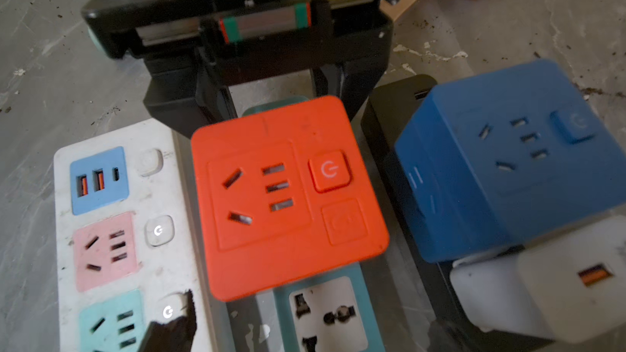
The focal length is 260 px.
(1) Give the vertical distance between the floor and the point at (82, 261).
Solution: Its height is 3 centimeters.
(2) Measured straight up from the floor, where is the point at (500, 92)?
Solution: Its height is 9 centimeters.
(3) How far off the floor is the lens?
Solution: The camera is at 18 centimeters.
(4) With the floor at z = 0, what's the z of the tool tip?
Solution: The tips are 7 centimeters up.
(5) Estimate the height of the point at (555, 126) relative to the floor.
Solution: It's 9 centimeters up.
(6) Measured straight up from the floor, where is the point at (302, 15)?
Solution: Its height is 11 centimeters.
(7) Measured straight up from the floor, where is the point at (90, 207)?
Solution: It's 3 centimeters up.
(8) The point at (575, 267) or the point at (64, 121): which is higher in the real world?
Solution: The point at (575, 267) is higher.
